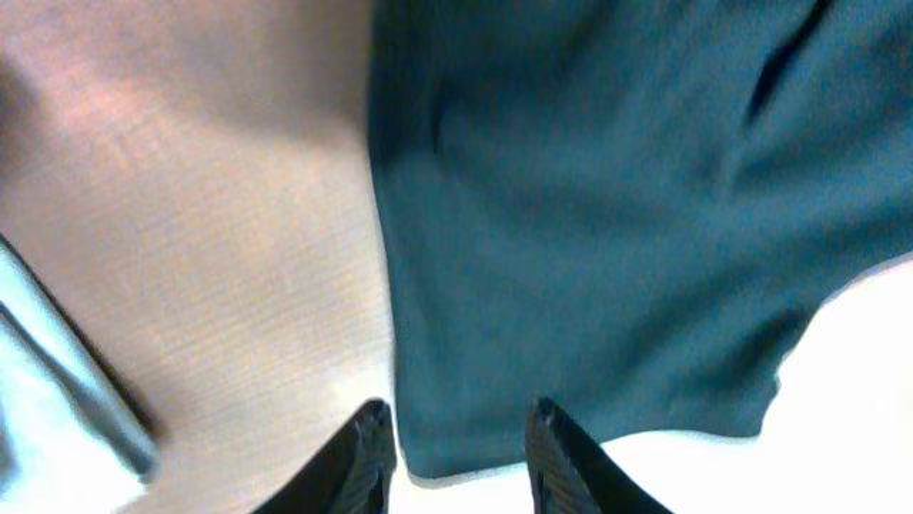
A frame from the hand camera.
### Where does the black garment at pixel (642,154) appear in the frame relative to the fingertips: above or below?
Above.

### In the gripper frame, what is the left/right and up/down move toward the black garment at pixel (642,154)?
Right by 2.7 in and up by 1.2 in.

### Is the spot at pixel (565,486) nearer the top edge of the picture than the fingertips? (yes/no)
No.

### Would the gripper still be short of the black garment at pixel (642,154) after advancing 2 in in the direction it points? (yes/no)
Yes.

